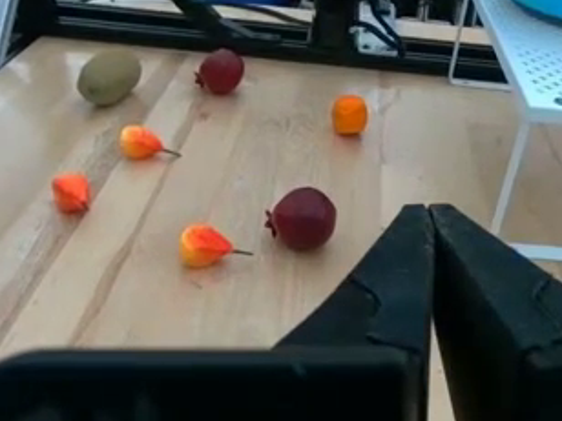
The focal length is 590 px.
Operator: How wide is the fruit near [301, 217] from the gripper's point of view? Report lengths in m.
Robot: I'd put it at 0.046 meters.
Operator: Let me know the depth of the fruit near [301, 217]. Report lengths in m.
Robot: Somewhere near 0.432 meters.
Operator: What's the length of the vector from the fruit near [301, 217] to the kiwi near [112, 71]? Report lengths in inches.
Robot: Around 11.3 inches, point to point.
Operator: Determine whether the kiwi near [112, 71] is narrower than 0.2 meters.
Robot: Yes.
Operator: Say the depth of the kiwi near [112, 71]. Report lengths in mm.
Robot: Maybe 589 millimeters.
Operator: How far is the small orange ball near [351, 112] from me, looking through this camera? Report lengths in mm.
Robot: 588 millimeters.
